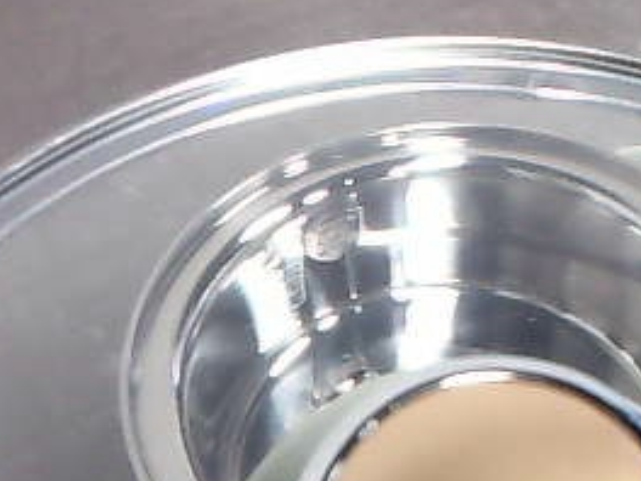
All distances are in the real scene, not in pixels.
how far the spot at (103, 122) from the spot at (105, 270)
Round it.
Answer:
roughly 42 cm
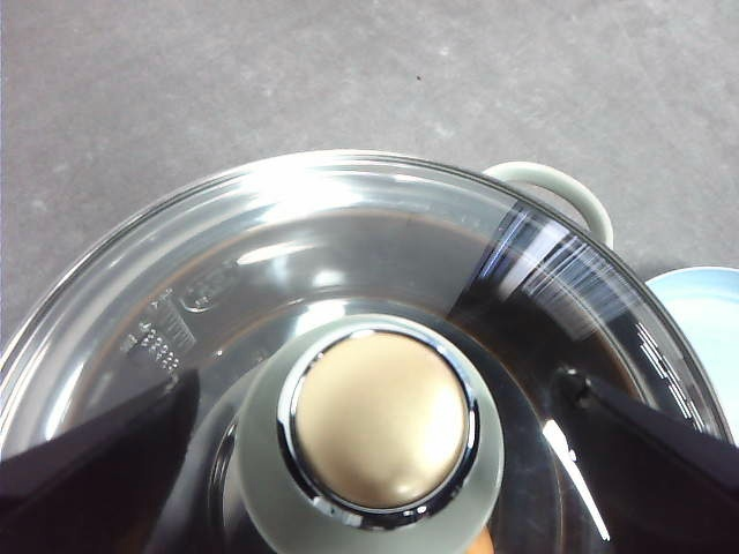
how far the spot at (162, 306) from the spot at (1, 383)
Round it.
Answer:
roughly 6 cm
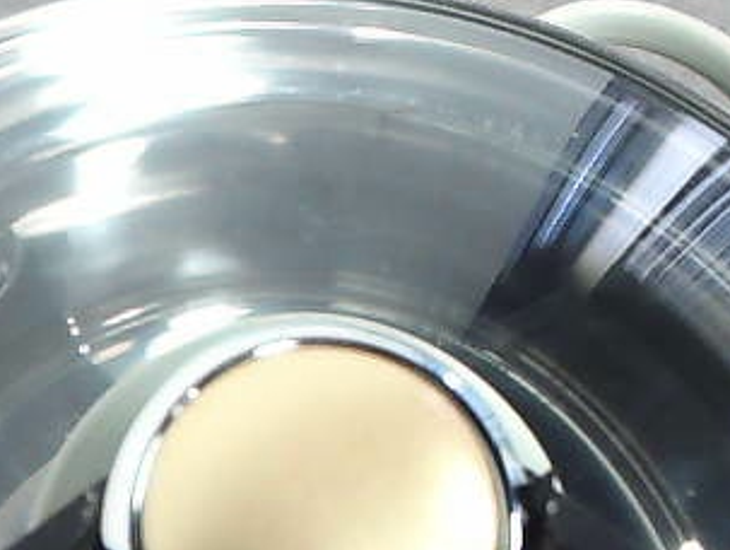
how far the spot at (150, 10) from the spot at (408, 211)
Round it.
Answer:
roughly 6 cm
